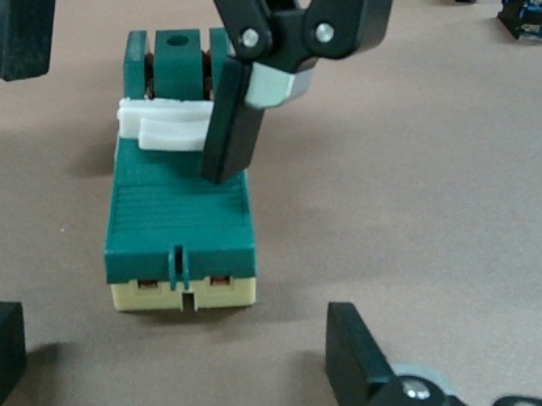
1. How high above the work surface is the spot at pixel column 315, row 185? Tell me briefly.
Its height is 0.0 cm.
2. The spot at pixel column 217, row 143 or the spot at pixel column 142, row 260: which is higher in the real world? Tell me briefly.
It's the spot at pixel column 217, row 143.
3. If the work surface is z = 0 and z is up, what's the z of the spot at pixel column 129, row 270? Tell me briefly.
Its height is 2.1 cm.
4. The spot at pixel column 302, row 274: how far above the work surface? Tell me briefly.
Its height is 0.0 cm.
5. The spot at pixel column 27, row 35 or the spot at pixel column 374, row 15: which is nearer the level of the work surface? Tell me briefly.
The spot at pixel column 27, row 35 is lower.
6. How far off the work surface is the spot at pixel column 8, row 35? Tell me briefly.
Its height is 6.1 cm.
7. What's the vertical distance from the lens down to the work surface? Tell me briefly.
It's 14.0 cm up.
